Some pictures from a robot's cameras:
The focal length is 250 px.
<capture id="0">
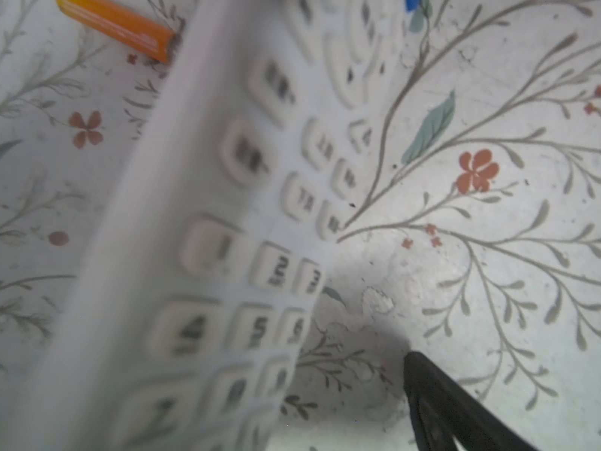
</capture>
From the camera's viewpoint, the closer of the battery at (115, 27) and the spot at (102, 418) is the spot at (102, 418).
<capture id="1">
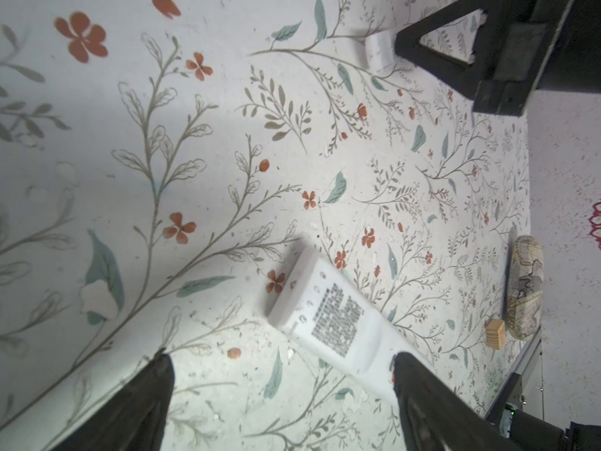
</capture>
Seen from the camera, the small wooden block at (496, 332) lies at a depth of 0.371 m.
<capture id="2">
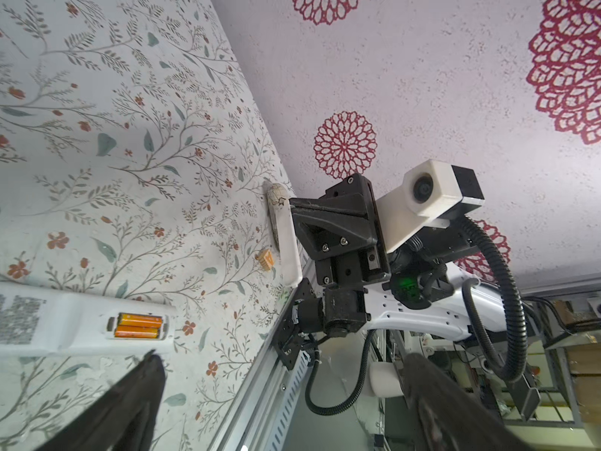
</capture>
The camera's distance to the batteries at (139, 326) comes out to 0.256 m.
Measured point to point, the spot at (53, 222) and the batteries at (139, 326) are 0.125 m apart.
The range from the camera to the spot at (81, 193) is 0.256 m.
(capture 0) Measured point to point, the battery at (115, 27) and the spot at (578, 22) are 0.158 m apart.
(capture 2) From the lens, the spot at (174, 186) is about 0.362 m away.
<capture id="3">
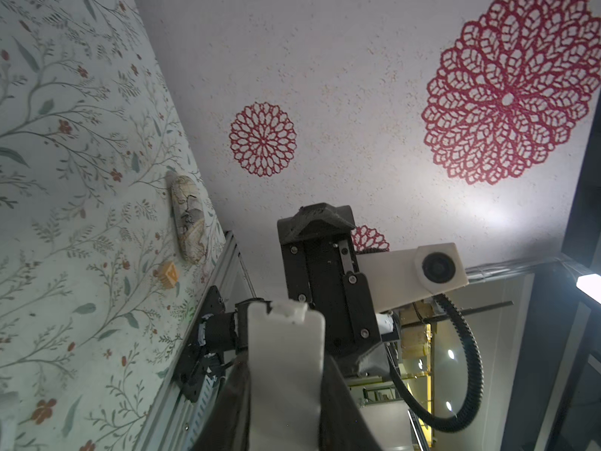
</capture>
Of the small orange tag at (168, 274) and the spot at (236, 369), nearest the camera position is the spot at (236, 369).
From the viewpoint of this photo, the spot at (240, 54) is 0.551 m away.
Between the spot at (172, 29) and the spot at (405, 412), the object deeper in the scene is the spot at (172, 29).
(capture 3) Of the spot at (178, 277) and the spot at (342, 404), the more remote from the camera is the spot at (178, 277).
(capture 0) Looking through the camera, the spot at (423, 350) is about 0.099 m away.
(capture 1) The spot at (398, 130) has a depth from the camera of 0.237 m.
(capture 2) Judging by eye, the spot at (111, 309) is 0.239 m from the camera.
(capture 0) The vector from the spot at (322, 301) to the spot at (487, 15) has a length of 0.111 m.
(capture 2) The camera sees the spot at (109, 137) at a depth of 0.298 m.
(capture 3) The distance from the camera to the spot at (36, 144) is 0.238 m.
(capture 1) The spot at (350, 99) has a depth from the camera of 0.194 m.
